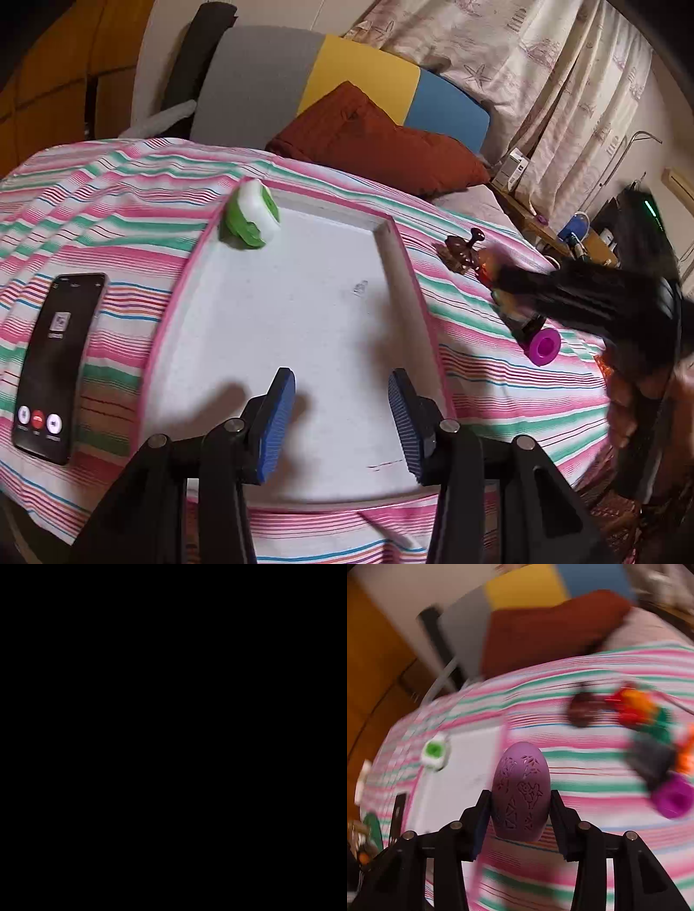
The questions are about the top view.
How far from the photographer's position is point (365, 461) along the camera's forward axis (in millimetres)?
146

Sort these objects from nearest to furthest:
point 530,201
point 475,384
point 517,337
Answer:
point 475,384
point 517,337
point 530,201

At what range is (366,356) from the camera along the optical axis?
0.654ft

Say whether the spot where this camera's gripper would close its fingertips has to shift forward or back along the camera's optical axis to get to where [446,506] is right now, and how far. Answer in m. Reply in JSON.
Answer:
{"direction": "back", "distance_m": 0.086}

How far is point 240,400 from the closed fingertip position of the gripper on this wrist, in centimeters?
6.6

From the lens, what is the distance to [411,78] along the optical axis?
0.681 metres

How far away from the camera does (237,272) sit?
0.677 ft

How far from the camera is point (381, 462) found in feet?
0.486

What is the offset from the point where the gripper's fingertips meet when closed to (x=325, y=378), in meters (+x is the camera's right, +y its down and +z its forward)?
(-0.011, 0.016, 0.045)

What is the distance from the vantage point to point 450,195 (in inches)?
25.89

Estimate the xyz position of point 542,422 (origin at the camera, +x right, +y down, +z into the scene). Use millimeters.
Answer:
(232, 138, 221)

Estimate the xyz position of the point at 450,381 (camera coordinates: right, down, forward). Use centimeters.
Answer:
(9.2, 6.7, 20.7)

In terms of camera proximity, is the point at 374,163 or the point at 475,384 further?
the point at 374,163

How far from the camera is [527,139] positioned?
0.900 m

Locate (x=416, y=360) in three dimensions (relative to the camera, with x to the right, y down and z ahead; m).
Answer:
(0.059, 0.046, 0.205)

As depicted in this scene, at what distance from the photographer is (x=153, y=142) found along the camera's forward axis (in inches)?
12.45

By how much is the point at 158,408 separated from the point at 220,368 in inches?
1.92

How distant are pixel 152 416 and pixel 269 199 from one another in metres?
0.198

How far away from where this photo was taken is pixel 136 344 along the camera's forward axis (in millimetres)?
143

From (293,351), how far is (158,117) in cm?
77.8

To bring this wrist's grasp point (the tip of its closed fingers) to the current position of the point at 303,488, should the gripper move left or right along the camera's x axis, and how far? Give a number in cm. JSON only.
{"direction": "left", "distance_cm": 2.1}

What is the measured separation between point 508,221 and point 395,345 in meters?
0.682

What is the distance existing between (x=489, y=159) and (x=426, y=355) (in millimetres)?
1347

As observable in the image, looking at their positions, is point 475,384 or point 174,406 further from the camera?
point 475,384

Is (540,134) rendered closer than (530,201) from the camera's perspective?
Yes

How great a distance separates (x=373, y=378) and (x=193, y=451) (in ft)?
0.466

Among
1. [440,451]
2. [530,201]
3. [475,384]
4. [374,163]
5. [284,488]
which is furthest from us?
[530,201]
